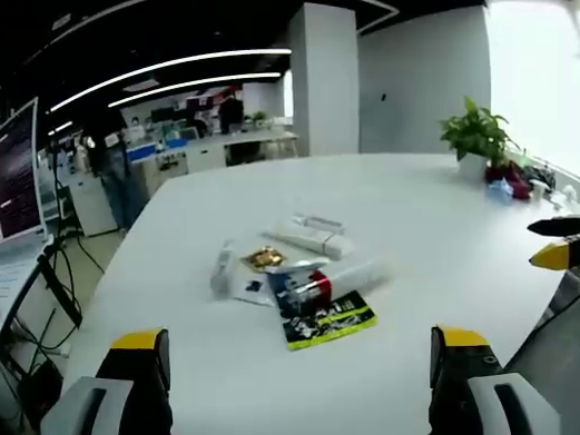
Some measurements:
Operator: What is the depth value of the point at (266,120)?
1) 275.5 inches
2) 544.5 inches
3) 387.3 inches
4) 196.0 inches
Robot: 4)
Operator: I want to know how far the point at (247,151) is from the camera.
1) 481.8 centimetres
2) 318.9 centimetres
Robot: 2)
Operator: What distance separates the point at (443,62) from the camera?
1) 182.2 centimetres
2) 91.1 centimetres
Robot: 1)
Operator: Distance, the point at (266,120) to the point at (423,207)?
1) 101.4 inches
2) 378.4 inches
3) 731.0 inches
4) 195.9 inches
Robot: 4)
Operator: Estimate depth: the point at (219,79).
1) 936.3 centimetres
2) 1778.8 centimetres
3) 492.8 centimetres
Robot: 3)
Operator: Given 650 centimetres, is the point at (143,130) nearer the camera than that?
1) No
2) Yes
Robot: 2)
